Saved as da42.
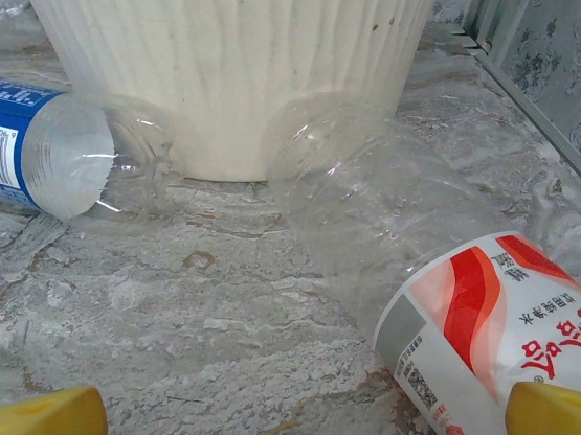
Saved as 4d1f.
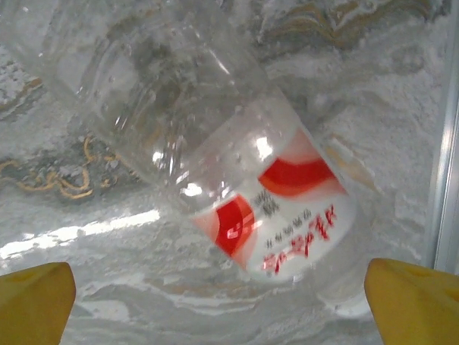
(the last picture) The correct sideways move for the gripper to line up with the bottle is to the left.
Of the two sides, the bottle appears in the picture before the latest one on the left.
